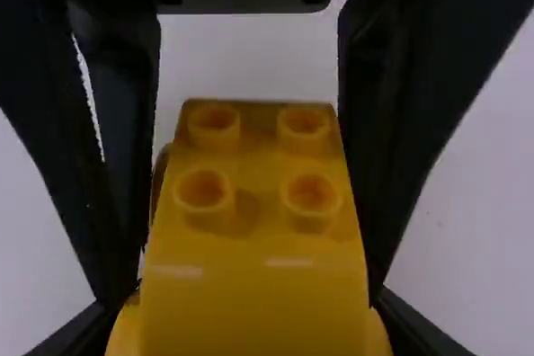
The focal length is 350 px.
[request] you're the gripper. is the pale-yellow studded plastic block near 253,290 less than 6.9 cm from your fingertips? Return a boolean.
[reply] true
